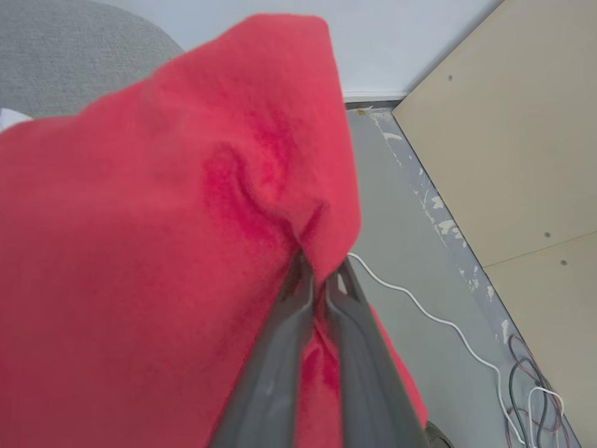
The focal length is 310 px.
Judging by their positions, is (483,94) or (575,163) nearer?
(575,163)

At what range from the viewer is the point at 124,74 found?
9.97 inches

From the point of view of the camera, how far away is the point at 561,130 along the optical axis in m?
0.599

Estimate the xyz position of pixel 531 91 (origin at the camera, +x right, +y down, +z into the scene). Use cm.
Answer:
(51.4, -29.5, 63.8)

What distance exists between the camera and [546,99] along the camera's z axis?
61.5cm

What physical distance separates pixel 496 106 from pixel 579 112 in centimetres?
17.8

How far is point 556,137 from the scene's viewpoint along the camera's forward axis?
23.97 inches

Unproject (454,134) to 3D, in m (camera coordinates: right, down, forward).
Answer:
(0.425, -0.247, 0.813)

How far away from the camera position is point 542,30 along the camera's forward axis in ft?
1.968

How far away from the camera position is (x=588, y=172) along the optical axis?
569 mm

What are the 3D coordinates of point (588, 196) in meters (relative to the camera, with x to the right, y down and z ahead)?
(0.608, -0.062, 0.576)

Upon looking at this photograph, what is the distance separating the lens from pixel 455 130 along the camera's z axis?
80.8 centimetres

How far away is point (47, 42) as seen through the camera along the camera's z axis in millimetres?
235

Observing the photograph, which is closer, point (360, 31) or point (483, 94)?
point (360, 31)

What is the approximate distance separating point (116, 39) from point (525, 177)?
79.7cm

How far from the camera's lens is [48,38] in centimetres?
23.8

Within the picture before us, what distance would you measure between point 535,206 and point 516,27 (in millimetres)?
400

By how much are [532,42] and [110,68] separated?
79.0 cm

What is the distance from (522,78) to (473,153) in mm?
192
